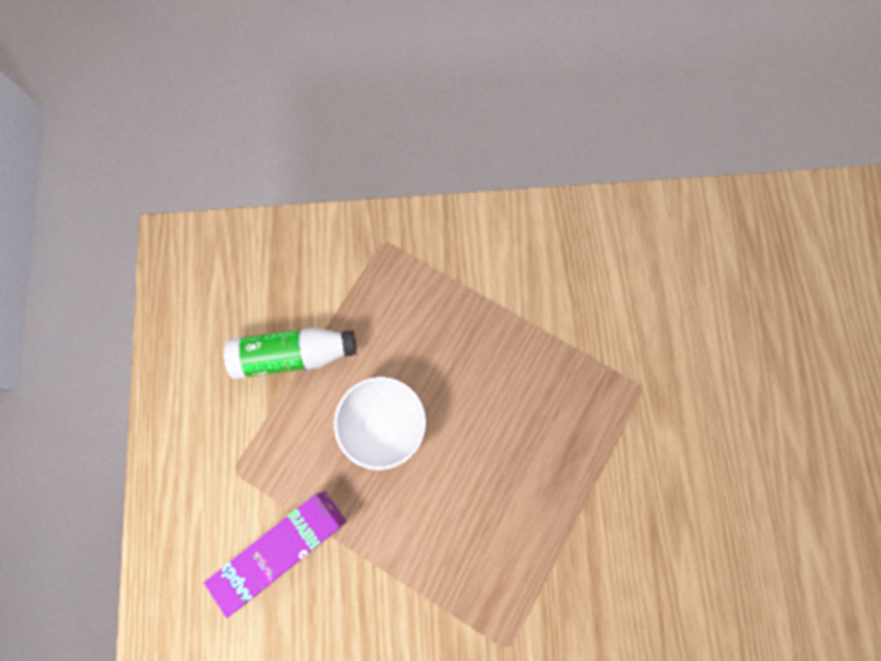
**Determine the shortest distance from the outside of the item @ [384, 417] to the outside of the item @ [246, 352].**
3.9 cm.

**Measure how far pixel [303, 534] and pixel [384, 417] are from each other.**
15.2 cm.

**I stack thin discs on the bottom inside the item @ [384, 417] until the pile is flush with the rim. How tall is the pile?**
4.8 cm.

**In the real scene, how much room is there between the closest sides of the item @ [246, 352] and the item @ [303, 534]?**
13.8 cm.

